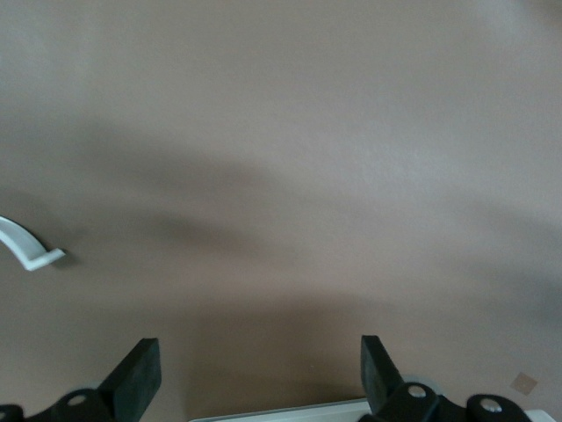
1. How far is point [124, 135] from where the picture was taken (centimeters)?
34.3 centimeters.
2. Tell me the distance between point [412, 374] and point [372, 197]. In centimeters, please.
22.6 centimeters.
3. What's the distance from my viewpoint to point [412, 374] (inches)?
16.2 inches.
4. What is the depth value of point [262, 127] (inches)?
13.8 inches.
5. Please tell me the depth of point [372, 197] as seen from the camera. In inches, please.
14.6 inches.
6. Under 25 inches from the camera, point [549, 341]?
Yes.
